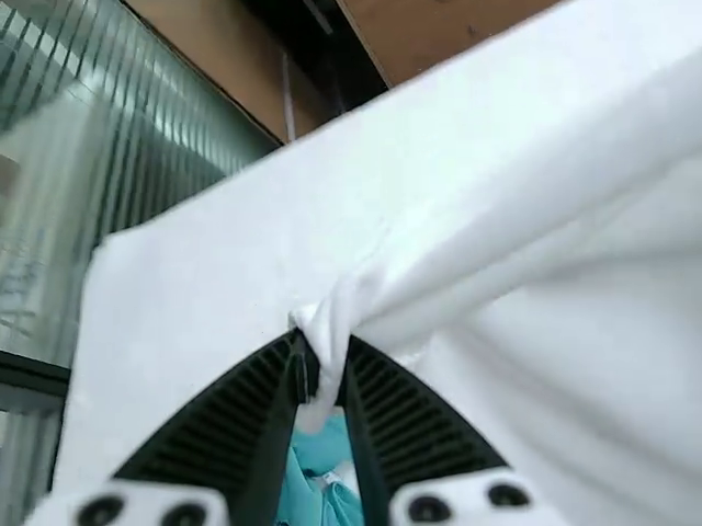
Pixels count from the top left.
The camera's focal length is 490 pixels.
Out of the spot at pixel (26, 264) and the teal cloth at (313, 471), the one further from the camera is the spot at pixel (26, 264).
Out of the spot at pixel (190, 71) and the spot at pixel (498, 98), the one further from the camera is the spot at pixel (190, 71).
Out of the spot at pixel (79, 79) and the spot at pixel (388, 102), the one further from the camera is the spot at pixel (79, 79).
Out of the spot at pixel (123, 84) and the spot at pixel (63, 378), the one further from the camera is the spot at pixel (123, 84).
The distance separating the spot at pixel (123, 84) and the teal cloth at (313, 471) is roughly 116.2cm.
